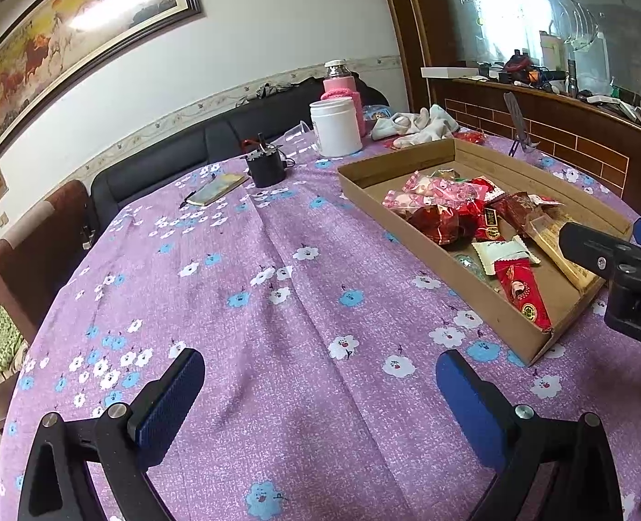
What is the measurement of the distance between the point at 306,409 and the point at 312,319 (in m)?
0.073

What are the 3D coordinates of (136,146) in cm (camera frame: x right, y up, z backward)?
(-115.5, 72.7, -138.2)

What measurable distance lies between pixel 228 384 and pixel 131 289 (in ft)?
0.751

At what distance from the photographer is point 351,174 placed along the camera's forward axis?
0.350m

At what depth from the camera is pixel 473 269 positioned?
0.200 metres

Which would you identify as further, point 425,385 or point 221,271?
point 221,271

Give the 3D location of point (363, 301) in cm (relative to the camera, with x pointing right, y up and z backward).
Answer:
(3.3, -3.2, -21.2)

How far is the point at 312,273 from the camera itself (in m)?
0.251

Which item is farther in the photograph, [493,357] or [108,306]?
[108,306]

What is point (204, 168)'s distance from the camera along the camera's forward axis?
635 millimetres

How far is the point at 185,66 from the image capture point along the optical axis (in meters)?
1.242

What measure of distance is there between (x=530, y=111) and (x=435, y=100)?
67.7 centimetres

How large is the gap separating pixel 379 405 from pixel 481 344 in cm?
7.7

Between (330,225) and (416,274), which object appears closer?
(416,274)

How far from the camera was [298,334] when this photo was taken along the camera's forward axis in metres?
0.200

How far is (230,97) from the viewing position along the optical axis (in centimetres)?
142.5

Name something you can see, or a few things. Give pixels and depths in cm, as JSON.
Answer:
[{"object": "shallow cardboard tray", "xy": [397, 172], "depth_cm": 36.9}]

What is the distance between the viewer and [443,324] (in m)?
0.177
